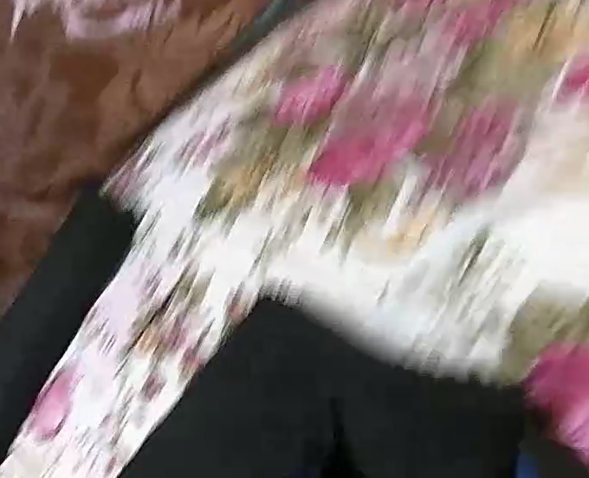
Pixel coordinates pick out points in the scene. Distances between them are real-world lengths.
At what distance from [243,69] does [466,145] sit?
0.891ft

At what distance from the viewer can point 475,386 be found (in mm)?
123

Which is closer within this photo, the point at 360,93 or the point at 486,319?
the point at 486,319

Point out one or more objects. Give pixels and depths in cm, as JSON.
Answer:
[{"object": "pants", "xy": [346, 375], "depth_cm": 15.1}, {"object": "narrow black strip", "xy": [10, 350], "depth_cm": 37.6}]

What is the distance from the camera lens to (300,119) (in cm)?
30.1

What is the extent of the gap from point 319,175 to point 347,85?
71mm

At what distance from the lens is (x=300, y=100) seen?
0.315 m

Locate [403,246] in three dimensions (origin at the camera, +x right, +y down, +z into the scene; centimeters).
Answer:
(3.8, 0.2, 18.2)

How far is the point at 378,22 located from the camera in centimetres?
31.6

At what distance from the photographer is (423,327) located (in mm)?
152

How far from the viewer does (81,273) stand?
0.368 m

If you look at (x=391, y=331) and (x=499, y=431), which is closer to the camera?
(x=499, y=431)

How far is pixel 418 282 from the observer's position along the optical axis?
165mm

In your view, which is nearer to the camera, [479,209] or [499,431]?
[499,431]

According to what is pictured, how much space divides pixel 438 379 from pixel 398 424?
0.052 ft

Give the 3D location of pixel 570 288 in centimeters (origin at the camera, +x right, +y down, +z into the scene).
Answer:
(6.9, 1.2, 12.0)

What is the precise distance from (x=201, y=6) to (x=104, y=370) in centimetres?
27.8

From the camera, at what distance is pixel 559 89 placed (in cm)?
17.1
